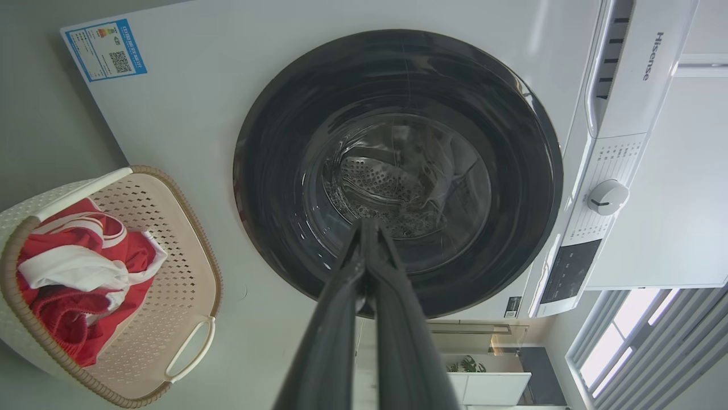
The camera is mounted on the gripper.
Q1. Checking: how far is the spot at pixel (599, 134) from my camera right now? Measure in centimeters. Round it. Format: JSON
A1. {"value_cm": 39}

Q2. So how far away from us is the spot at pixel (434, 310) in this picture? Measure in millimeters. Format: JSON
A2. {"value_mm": 544}

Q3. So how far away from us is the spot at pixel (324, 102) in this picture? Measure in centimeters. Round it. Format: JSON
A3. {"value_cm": 38}

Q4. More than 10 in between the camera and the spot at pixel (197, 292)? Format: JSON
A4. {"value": true}

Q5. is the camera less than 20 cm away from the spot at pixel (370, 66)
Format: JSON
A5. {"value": false}

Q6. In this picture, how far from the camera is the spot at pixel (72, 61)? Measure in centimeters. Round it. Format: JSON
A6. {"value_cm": 39}

